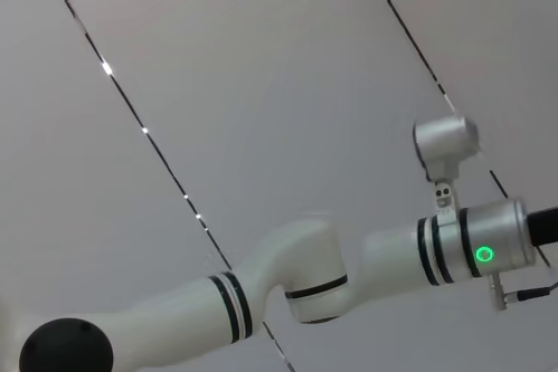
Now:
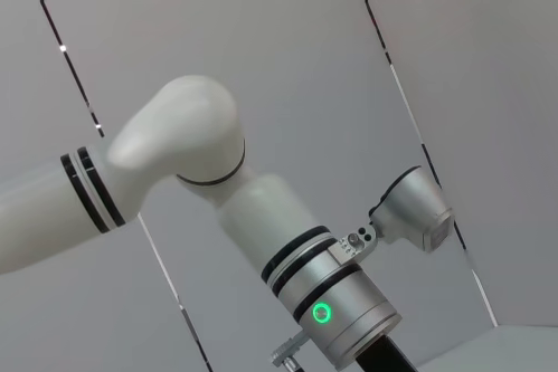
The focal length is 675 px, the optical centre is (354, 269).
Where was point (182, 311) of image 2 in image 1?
[288, 366]
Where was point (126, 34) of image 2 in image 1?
[205, 119]
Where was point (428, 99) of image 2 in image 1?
[491, 129]
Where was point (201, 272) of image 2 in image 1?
[300, 325]
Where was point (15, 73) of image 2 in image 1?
[113, 170]
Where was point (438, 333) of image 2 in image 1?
[537, 354]
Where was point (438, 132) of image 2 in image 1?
[506, 158]
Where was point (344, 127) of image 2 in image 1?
[414, 169]
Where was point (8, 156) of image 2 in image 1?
[117, 246]
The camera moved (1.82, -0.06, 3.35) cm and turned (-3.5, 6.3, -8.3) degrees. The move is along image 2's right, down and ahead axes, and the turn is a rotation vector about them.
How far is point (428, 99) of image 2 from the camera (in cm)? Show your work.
In image 1: (491, 129)
Lens distortion: small
Corrected for the turn = (491, 129) rotated by (3.5, -6.3, 8.3) degrees = (438, 104)
Parallax in x = 438 − 428 = 10 px
Pixels from centre = 438 − 354 = 84 px
Depth = (focal length × move right − pixels from centre × move ahead) / parallax = (675 × 1.82 − 84 × 3.35) / 10 = (1228.5 − 281.4) / 10 = 947.1 / 10 = 94.7 cm
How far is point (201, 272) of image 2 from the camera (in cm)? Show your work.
In image 1: (300, 325)
Lens distortion: small
Corrected for the turn = (300, 325) rotated by (3.5, -6.3, 8.3) degrees = (220, 270)
Parallax in x = 220 − 201 = 19 px
Pixels from centre = 220 − 354 = -134 px
Depth = (focal length × move right − pixels from centre × move ahead) / parallax = (675 × 1.82 − (-134) × 3.35) / 19 = (1228.5 − (-448.9)) / 19 = 1677.4 / 19 = 88.3 cm
